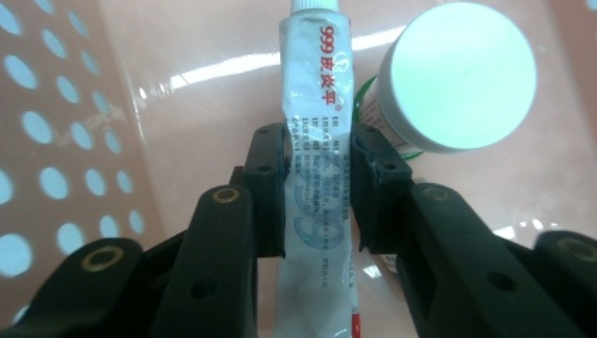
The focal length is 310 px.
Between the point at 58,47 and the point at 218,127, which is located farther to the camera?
the point at 218,127

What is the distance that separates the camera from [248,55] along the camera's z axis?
135 mm

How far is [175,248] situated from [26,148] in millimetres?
43

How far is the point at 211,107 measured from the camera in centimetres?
13.4

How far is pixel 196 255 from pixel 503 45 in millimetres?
93

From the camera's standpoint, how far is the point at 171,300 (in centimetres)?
4.9

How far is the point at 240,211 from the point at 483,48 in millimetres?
77

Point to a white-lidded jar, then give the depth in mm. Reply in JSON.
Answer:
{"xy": [459, 73], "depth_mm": 82}

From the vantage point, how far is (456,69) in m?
0.082

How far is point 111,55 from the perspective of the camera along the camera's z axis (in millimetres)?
131

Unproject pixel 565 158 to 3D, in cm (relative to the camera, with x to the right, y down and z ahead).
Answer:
(12.1, -0.5, 13.8)

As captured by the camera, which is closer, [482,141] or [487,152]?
[482,141]

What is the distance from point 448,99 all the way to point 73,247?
106 millimetres

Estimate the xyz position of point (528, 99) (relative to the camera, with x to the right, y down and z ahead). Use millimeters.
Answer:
(62, -19, 82)

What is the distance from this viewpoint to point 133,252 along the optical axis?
61 mm

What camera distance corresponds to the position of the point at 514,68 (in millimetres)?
82

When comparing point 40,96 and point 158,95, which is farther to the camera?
point 158,95

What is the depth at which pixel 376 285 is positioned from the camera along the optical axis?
13.5 cm

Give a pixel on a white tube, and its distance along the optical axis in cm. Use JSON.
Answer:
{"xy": [317, 85], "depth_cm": 9.0}
